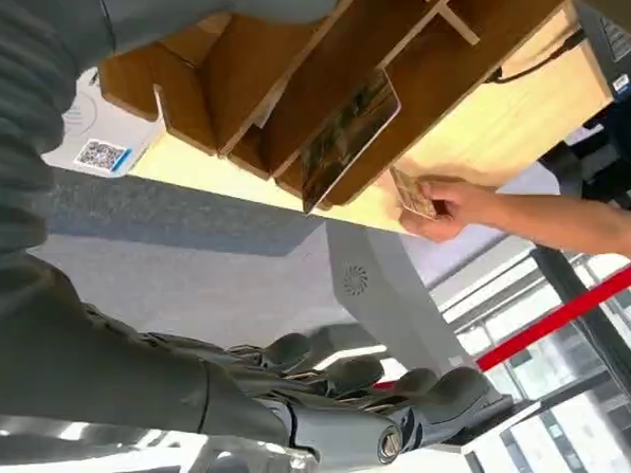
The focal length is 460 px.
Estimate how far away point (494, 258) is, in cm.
330.6
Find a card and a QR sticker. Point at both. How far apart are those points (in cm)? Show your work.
Card: pixel (368, 112), depth ≈ 16.5 cm
QR sticker: pixel (104, 156), depth ≈ 27.3 cm
Difference in the image plane ≈ 15.6 cm
Depth difference = 27.3 − 16.5 = 10.8 cm
Total distance = √(difference in the image plane² + depth difference²) = √(15.6² + 10.8²) = 19.0 cm
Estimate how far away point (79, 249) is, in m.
1.580
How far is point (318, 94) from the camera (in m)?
0.195
